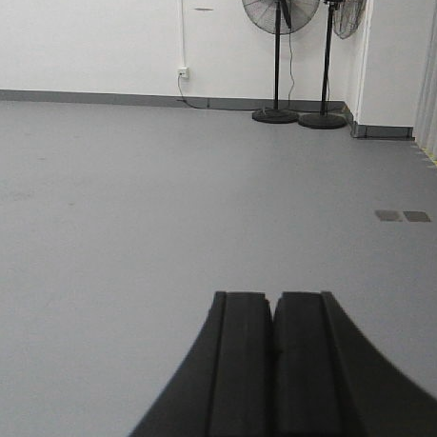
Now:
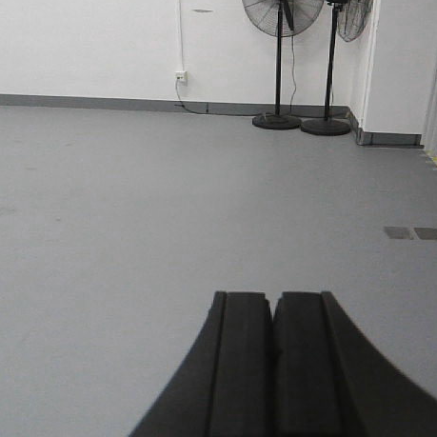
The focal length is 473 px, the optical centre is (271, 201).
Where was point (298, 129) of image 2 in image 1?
[296, 122]
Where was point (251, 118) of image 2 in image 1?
[251, 113]
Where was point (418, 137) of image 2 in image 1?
[410, 130]
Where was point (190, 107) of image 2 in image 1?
[192, 102]
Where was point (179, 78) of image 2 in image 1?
[181, 74]
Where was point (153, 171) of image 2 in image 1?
[158, 162]
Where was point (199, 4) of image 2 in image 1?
[200, 3]
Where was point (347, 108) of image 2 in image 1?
[343, 103]
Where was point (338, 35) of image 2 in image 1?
[334, 32]
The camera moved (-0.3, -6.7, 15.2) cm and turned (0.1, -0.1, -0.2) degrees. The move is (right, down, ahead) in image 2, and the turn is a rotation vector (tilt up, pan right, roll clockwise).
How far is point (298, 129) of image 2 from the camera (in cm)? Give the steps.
In image 1: (296, 122)
Lens distortion: small
Without the rotation = (296, 122) rotated by (-0.1, 0.1, 0.2) degrees = (297, 123)
Disparity in y = 123 - 129 = -6 px, too small to triangulate
Depth ≈ 371.0 cm
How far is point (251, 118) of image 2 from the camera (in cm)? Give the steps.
In image 1: (251, 113)
Lens distortion: small
Without the rotation = (251, 113) rotated by (-0.1, 0.1, 0.2) degrees = (252, 114)
Disparity in y = 114 - 118 = -4 px, too small to triangulate
Depth ≈ 394.0 cm
